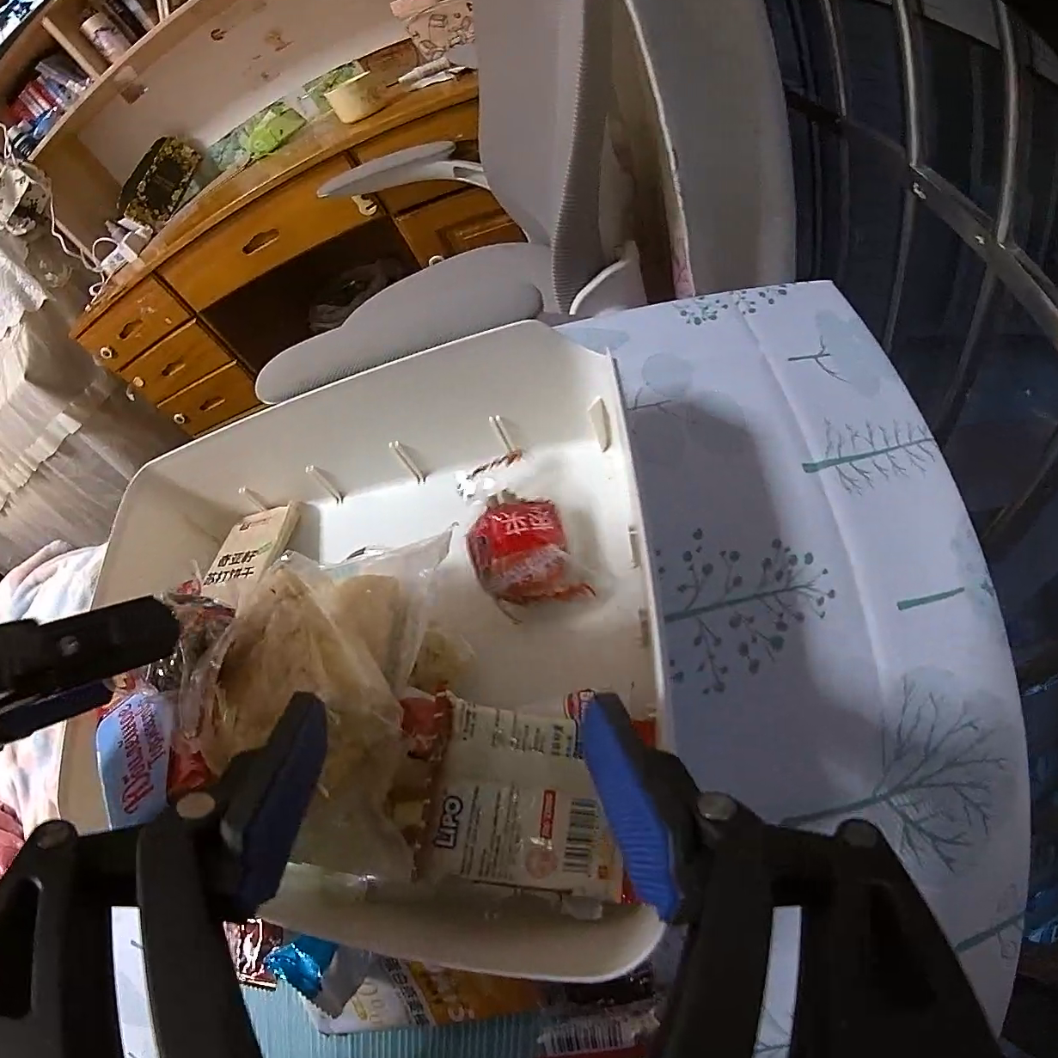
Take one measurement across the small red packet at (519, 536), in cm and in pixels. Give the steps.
Actual size ~ 4.7 cm
Opposite edges: (470, 558), (561, 519)
Size in the image = sqrt((561 - 470)**2 + (558 - 519)**2) = 99 px
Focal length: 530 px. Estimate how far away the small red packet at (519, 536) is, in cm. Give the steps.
Depth = focal length * actual size / size in the image = 530 * 4.7 / 99 = 25.2 cm
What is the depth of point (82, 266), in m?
0.998
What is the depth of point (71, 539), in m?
1.555
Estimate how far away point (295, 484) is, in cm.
32.9
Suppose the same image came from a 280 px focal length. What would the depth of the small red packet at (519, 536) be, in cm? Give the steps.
Depth = focal length * actual size / size in the image = 280 * 4.7 / 99 = 13.3 cm
